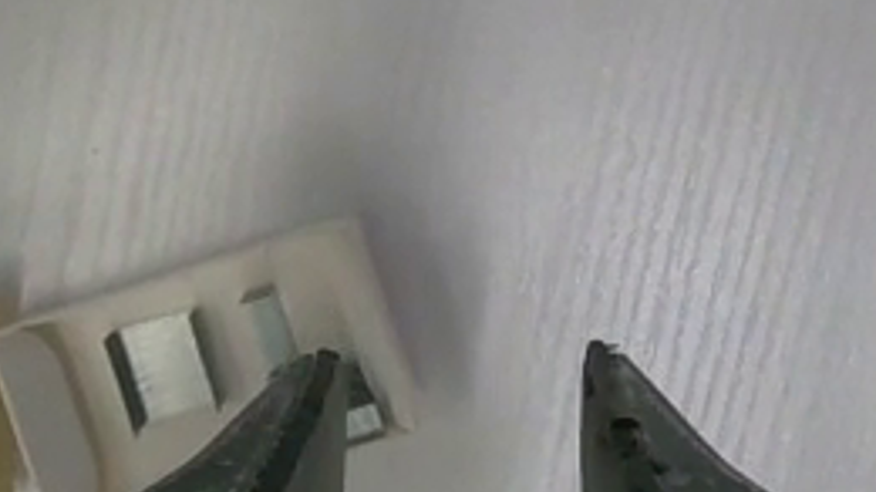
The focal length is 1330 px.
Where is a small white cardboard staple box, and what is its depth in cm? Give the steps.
Location: (126, 375)
Edges: (20, 437), (389, 319)
Size in pixels = sqrt((389 - 20)^2 + (437 - 319)^2) = 387 px
Actual size ≈ 5.5 cm
Distance from the camera = focal length * actual size / size in pixels = 1330 * 5.5 / 387 = 18.9 cm
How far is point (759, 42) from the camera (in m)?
0.19
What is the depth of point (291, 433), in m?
0.11
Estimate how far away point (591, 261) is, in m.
0.20
